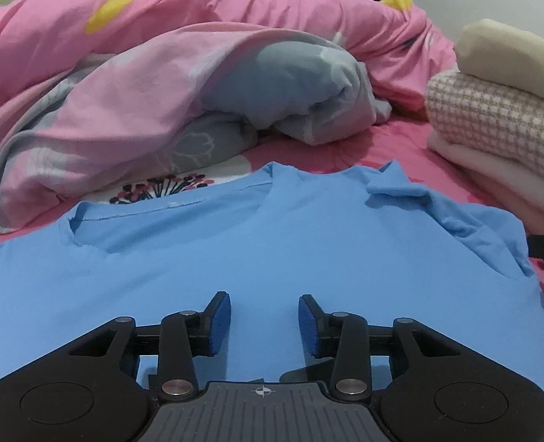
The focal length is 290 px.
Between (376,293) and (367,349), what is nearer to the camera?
(367,349)

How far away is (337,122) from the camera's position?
0.324 metres

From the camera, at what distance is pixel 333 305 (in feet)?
0.551

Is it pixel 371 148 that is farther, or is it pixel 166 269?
pixel 371 148

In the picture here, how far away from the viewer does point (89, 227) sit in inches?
9.21

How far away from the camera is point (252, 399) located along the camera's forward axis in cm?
6.0

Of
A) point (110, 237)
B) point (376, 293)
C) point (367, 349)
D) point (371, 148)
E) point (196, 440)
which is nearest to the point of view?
point (196, 440)

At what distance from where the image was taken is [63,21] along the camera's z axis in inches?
8.19

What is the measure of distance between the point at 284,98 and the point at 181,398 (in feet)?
0.942

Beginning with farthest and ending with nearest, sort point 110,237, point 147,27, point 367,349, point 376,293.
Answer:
point 147,27 → point 110,237 → point 376,293 → point 367,349

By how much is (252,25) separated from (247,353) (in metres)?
0.324

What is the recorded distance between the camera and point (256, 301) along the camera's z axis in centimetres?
17.0

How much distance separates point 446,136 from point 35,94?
50.7cm

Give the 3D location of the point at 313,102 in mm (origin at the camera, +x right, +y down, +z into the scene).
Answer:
(44, -125, 292)

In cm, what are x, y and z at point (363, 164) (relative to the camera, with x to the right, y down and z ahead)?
(11.2, -7.0, 34.8)

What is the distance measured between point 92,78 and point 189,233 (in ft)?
0.668

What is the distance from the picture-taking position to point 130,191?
284 mm

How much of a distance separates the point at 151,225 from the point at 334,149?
0.246m

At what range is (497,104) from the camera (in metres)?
0.228

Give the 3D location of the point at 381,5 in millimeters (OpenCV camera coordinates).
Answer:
(212, -416, 428)

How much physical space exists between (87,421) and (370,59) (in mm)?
581

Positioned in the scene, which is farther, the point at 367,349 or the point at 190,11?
the point at 190,11

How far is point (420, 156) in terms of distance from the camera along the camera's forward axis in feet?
1.239
